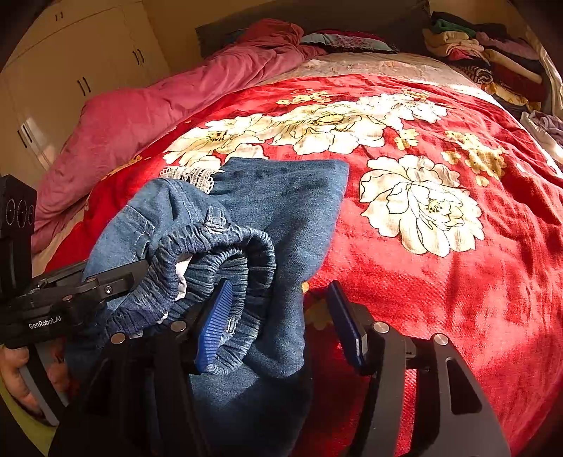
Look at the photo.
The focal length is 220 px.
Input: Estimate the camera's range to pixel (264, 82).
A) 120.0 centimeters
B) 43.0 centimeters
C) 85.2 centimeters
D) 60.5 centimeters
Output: D
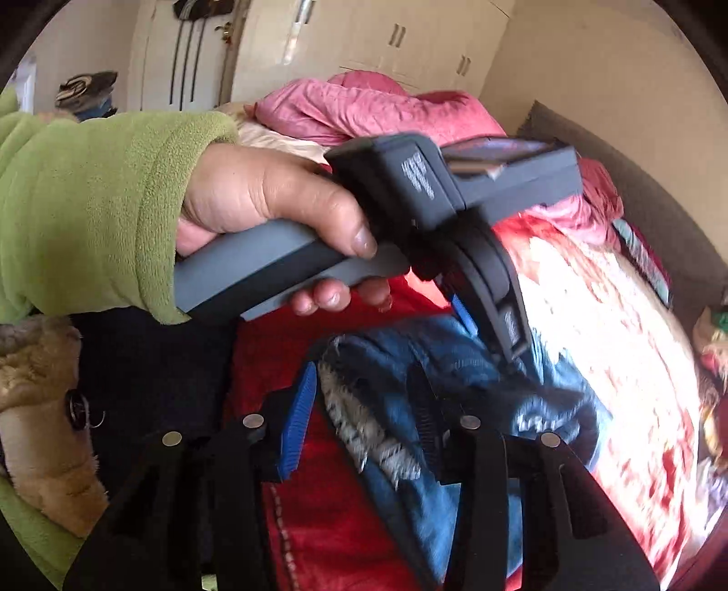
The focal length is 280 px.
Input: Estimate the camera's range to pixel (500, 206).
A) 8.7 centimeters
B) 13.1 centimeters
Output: A
